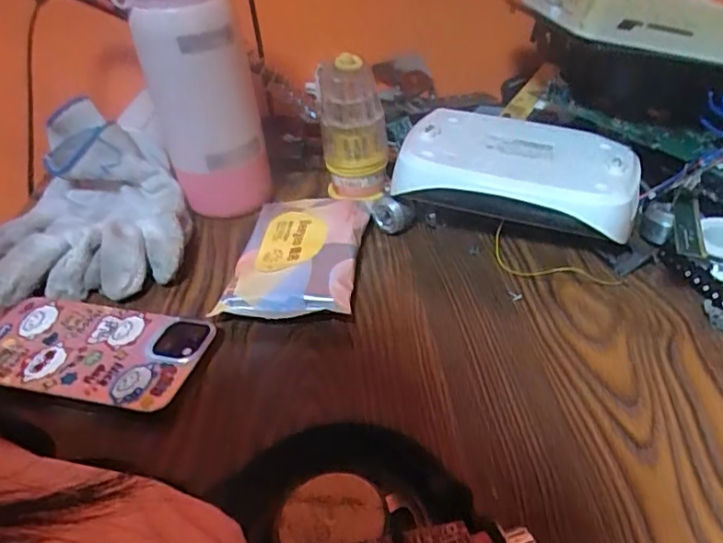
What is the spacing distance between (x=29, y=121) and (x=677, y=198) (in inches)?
23.21

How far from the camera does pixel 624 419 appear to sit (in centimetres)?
29.1

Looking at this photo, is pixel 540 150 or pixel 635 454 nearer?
pixel 635 454

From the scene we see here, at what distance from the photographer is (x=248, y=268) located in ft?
1.301

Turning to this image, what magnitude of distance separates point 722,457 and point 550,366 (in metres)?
0.091

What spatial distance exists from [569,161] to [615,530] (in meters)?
0.235

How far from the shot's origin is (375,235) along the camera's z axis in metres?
0.430

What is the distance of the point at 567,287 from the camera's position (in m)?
0.370

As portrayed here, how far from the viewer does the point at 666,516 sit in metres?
0.250

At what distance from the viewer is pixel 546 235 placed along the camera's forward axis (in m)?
0.394

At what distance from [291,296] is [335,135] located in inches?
5.55

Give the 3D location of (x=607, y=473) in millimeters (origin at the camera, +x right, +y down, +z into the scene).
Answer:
(116, 95, 269)

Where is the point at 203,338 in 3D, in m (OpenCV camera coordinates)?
(-0.096, 0.041, 0.364)

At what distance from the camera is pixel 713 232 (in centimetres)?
36.8

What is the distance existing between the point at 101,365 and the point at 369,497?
0.208 m

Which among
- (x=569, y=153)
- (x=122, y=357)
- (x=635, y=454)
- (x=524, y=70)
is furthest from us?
(x=524, y=70)

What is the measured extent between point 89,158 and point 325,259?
0.781 feet

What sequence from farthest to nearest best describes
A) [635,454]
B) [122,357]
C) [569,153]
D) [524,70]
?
[524,70] → [569,153] → [122,357] → [635,454]

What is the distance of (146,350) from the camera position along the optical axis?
1.170 ft

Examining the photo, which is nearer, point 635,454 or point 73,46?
point 635,454

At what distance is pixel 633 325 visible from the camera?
0.339m

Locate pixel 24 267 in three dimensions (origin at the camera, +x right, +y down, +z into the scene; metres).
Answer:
(-0.240, -0.003, 0.434)

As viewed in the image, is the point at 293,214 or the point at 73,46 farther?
the point at 73,46
